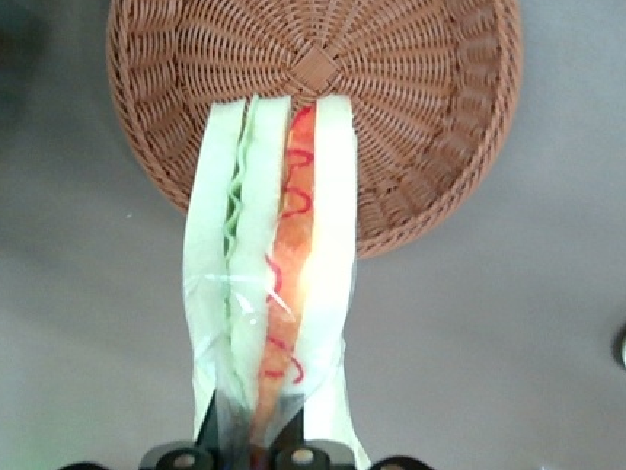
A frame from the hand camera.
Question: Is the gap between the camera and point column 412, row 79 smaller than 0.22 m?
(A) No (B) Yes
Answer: (A) No

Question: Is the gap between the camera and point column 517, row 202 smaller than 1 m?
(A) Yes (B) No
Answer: (A) Yes

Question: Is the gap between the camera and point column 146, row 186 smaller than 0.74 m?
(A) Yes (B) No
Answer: (A) Yes

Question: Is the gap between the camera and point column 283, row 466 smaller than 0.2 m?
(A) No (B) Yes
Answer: (B) Yes

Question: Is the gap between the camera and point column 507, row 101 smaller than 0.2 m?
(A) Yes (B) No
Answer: (B) No

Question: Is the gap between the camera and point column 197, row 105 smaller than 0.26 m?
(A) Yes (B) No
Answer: (B) No

